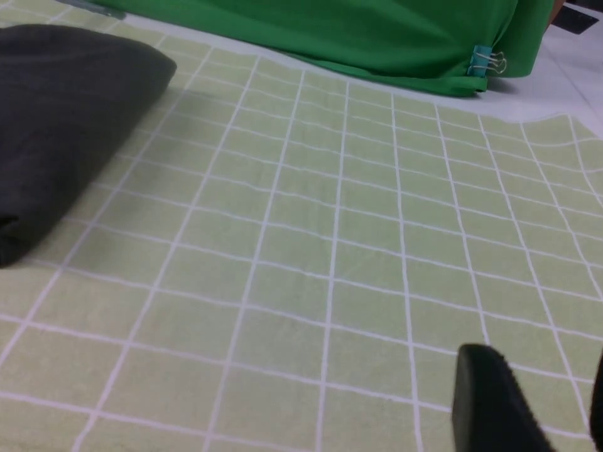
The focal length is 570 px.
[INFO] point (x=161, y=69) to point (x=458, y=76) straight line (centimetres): 32.1
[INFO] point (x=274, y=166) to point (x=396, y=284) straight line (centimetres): 14.0
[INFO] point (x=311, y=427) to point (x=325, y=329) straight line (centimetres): 6.2
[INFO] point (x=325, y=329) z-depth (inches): 12.2
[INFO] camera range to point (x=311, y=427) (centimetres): 26.1
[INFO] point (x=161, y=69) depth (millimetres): 457
